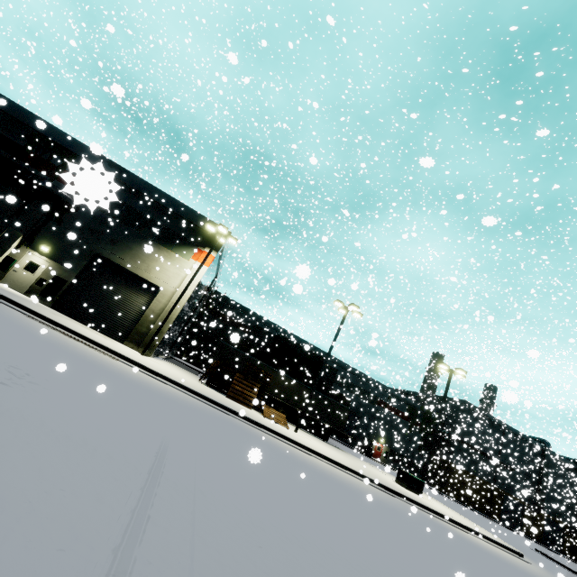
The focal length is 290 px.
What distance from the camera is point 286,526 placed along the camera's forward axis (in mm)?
4906

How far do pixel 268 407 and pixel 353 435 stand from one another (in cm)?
3083

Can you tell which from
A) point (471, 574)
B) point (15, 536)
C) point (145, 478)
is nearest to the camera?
point (15, 536)

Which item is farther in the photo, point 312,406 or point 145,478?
point 312,406

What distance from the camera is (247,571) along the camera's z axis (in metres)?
3.23

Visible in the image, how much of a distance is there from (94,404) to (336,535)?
5593 mm

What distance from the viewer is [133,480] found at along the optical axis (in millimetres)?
3893

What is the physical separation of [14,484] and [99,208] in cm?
2263

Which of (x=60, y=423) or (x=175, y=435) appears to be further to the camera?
(x=175, y=435)

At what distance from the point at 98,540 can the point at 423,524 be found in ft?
46.0

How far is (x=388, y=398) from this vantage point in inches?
1893

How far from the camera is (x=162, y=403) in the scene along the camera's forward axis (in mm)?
9312

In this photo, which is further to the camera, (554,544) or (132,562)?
(554,544)

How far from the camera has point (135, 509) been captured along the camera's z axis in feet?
10.9

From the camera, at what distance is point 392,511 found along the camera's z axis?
1125cm

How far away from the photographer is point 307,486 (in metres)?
8.38

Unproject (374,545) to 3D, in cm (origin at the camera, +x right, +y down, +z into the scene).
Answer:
(187, 559, 627)

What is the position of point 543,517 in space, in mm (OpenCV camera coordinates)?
(46182, 41605, 52312)

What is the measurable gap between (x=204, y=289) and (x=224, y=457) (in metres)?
24.4

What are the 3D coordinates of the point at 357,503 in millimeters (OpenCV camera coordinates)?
(2273, 7086, 9508)

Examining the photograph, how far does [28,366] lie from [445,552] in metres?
12.9

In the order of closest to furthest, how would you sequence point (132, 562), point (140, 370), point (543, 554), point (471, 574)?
point (132, 562)
point (471, 574)
point (140, 370)
point (543, 554)

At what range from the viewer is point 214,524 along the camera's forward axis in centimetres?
386
